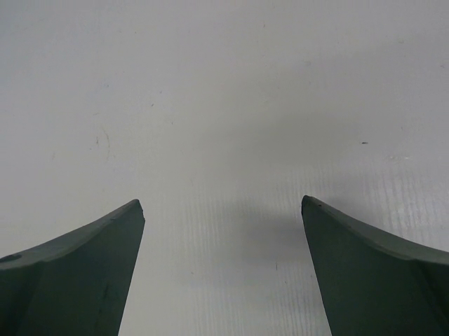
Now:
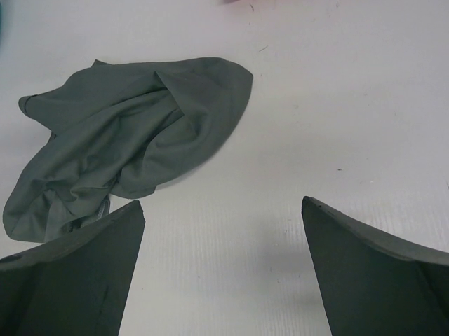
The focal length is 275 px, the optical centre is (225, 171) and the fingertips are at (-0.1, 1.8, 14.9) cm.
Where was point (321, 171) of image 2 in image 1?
[340, 145]
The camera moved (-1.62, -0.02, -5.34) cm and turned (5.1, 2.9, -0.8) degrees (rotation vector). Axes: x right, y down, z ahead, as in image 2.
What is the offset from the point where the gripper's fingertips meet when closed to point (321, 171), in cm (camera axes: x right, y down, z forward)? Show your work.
In image 1: (340, 145)
Lens distortion: small
With the camera's turn undone = (340, 145) rotated by (-5.1, -2.9, 0.8) degrees = (324, 171)
Shift in x = 324 − 321 = 3 px, too small to triangulate
Depth ≈ 27.6 cm
Right of the camera = (x − centre x) × depth / focal length = (321 − 225) × 27.6 / 275 = 9.6 cm
Down from the camera = (y − centre y) × depth / focal length = (171 − 171) × 27.6 / 275 = 0.0 cm
From the fingertips = (right, down, depth) − fingertips = (9.6, 0.0, 27.6) − (-0.1, 1.8, 14.9) = (9.7, -1.8, 12.7) cm
Would the fingertips close on that exact spot? no
